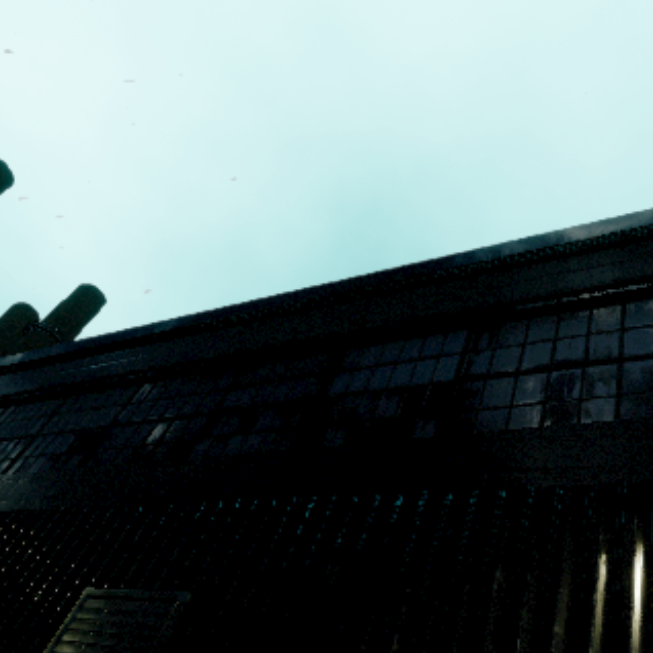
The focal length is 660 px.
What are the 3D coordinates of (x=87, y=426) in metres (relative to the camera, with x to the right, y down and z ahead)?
(-2.59, 1.12, 7.23)

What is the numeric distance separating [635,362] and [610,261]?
113 centimetres

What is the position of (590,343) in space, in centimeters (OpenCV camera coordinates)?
(191, 14, 470)

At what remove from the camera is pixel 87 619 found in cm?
433

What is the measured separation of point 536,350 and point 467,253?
1388 mm

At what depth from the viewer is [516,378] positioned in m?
4.73

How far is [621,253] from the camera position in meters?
5.21

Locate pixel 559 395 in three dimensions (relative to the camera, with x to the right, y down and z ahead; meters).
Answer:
(1.60, 0.48, 4.39)

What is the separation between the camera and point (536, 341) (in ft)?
16.4

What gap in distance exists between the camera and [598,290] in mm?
5012

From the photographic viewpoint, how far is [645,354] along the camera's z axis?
4361 mm

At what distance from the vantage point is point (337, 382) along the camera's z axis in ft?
18.9

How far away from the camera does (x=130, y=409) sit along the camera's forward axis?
23.3 feet

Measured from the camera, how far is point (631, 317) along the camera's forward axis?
4.75 metres
